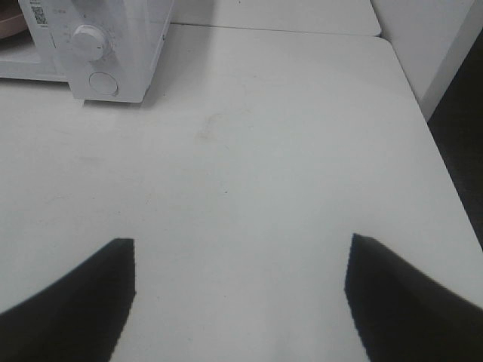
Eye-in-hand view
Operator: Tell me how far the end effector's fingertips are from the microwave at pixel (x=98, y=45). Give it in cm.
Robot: 39.0 centimetres
